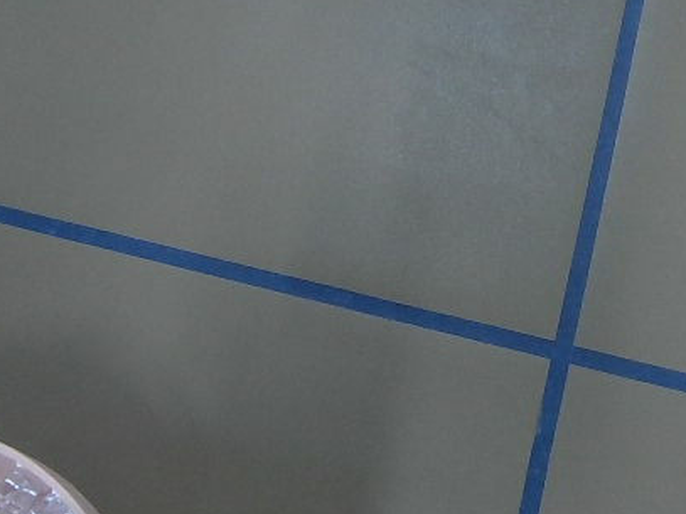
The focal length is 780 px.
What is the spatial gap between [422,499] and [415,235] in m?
0.142

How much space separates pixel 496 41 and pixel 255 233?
0.592 ft

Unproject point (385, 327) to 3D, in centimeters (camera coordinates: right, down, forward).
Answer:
(2.3, 3.8, 42.1)

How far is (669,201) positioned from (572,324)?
0.090 metres

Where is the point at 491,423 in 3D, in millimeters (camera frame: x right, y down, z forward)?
(78, 88, 406)

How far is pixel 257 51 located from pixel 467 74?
0.125 meters

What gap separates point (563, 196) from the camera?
17.08 inches

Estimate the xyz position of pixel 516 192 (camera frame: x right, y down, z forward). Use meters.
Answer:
(0.097, -0.036, 0.436)

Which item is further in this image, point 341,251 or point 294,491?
point 341,251

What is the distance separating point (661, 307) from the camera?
0.416 metres

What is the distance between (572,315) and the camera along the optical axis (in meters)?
0.418

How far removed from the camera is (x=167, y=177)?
448 millimetres

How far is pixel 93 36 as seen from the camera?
47.2 cm

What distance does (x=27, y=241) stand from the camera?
0.443m

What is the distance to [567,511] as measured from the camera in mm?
394

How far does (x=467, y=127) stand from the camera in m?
0.447

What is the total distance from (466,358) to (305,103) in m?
0.172

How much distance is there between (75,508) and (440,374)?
7.57 inches

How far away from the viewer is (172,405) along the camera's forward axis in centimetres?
41.7

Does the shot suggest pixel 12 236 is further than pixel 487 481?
Yes
